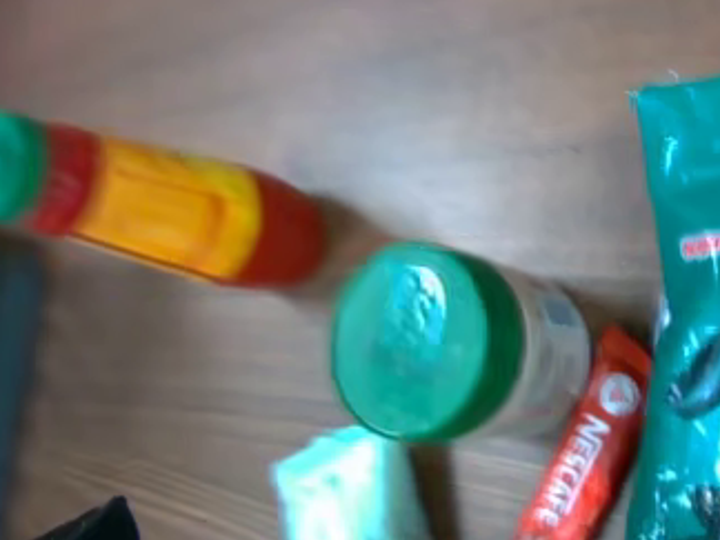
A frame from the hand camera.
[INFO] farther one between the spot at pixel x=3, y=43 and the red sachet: the spot at pixel x=3, y=43
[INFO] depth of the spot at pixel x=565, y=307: 26.9 cm
